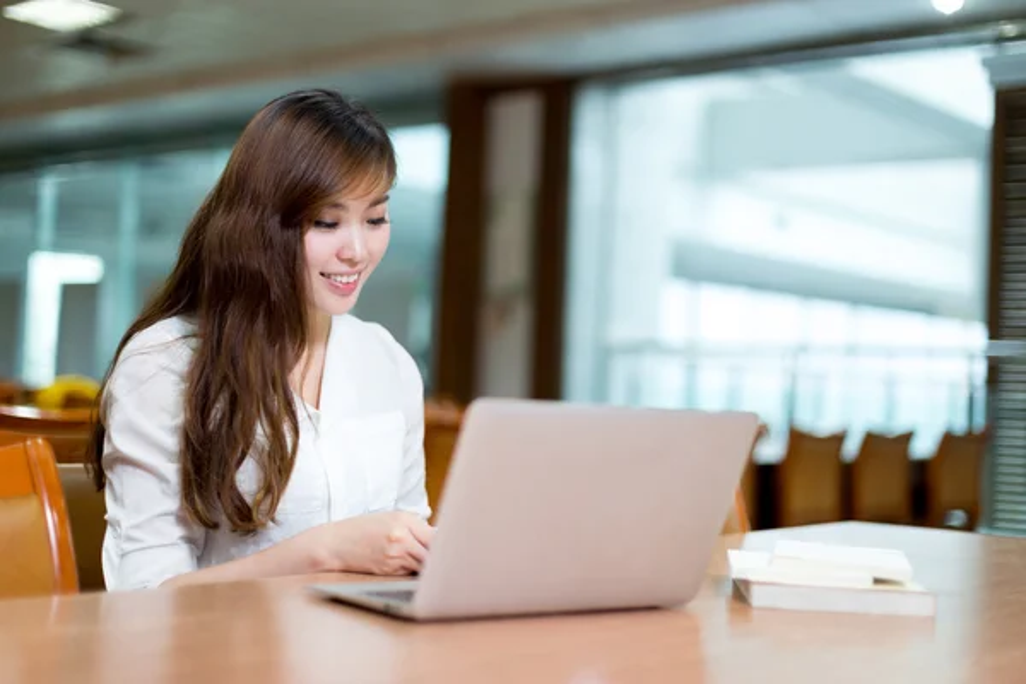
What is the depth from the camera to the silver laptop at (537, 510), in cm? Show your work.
Edge pixels: (320, 591), (758, 418)
Real size across the view ≈ 38.2 cm
Size in pixels = √((758 − 320)² + (591 − 418)²) = 471 px
Focal length ≈ 1340 px
Distance from the camera = focal length × real size / size in pixels = 1340 × 38.2 / 471 = 108.7 cm
